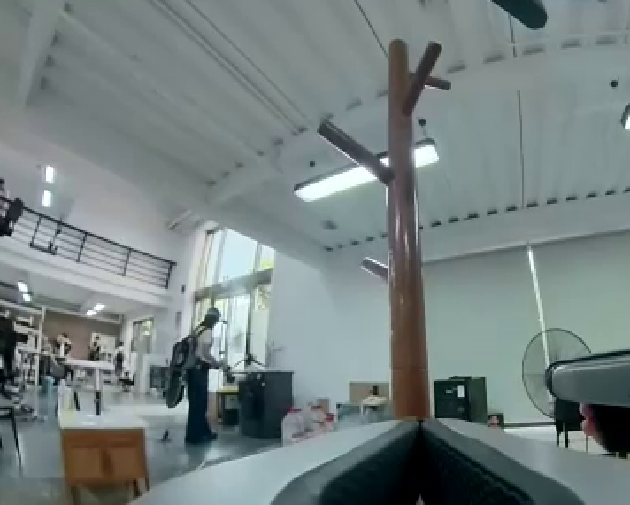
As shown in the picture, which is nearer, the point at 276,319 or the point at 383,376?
the point at 383,376

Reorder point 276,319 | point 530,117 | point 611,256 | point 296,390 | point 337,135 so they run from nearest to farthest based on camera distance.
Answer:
point 337,135 < point 530,117 < point 611,256 < point 296,390 < point 276,319

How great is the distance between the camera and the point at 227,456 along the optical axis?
2.443m

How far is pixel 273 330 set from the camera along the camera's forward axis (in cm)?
439.2

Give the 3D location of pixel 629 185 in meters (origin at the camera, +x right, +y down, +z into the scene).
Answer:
(3.254, -0.928, 1.585)

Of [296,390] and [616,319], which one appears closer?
[616,319]

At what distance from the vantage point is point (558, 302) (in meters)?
2.101

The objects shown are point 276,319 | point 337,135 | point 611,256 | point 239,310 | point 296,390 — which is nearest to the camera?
point 337,135

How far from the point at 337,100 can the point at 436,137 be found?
2.690 ft

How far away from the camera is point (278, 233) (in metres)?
3.565

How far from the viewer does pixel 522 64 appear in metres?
1.159

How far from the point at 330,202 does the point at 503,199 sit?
6.405 ft

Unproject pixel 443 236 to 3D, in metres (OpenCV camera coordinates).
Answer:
(1.574, -0.234, 3.103)

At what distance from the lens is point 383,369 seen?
307.4cm

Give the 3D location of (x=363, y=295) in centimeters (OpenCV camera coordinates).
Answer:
(63.6, 57.1, 357.8)

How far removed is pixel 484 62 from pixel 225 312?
5947mm

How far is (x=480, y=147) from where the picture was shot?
1.902 m

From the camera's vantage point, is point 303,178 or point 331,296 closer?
point 303,178

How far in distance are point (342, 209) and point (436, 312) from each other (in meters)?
1.707

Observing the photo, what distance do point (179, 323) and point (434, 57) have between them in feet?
25.226

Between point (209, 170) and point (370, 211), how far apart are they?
68.51 inches

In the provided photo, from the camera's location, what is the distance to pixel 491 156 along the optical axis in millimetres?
1955

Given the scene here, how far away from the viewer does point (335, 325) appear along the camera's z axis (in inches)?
146.22
